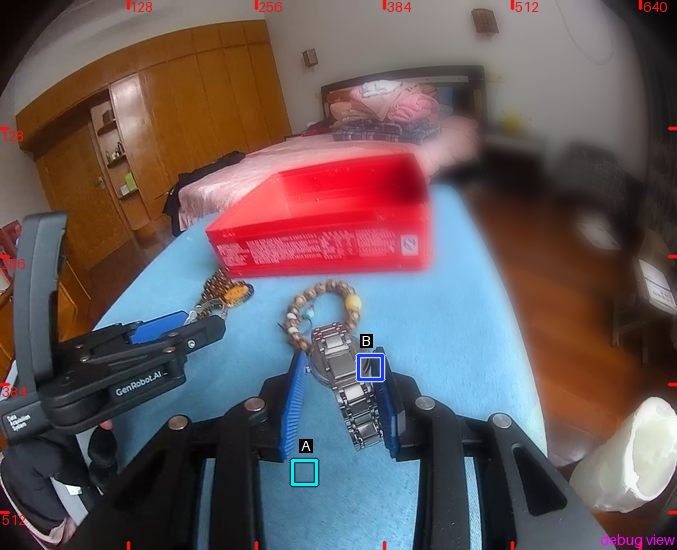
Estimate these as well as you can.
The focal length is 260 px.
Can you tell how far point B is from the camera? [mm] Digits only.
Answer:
112
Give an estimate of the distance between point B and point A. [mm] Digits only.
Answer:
80
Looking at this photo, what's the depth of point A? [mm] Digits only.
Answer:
123
